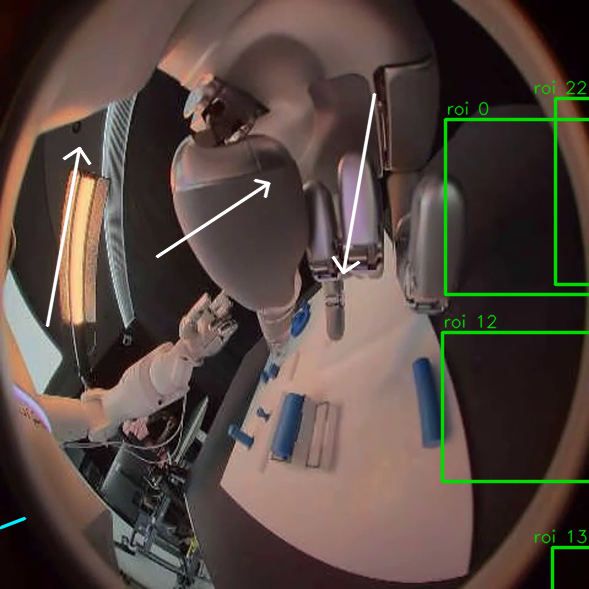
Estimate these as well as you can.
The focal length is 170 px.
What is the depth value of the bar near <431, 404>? about 2.9 inches
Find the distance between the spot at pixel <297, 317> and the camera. about 14.8 inches
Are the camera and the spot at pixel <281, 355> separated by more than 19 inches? no
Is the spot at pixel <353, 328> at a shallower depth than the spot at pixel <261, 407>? yes
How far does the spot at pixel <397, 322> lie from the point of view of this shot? about 6.1 inches
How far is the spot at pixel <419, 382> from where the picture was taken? about 3.5 inches
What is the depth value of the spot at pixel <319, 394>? about 7.5 inches
